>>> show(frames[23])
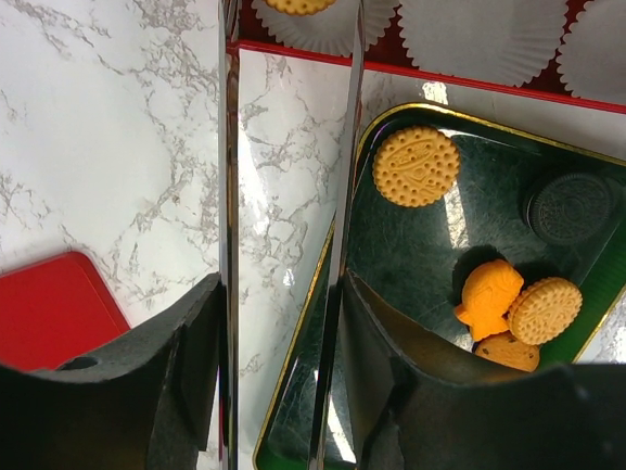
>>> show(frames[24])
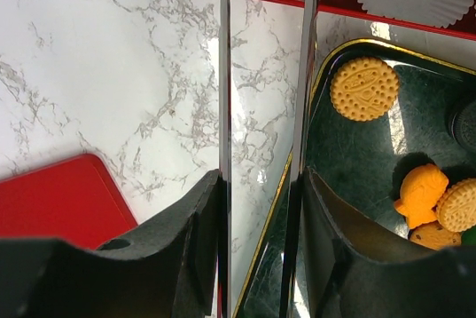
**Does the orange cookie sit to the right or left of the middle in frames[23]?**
Right

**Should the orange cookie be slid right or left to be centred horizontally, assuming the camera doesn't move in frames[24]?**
Left

